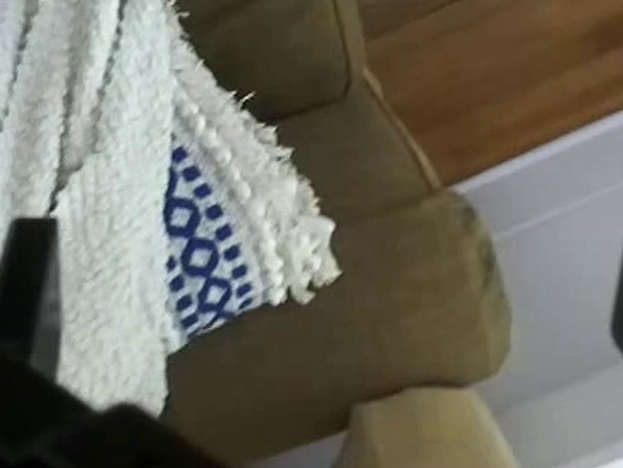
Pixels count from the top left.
Which of point (288, 81) and the pillow at (209, 239) is at the front, depth-wise? -> The pillow at (209, 239).
Would you say the blanket at (28, 40) sits under 1800 millimeters away from the camera? (yes/no) -> Yes.
What depth does the camera see point (452, 60) at? -> 1829 millimeters.
Can you tell how far point (300, 403) is from the camera? -> 1124 millimeters.
How far is point (618, 77) from where the picture was taken? -> 1918 millimeters.
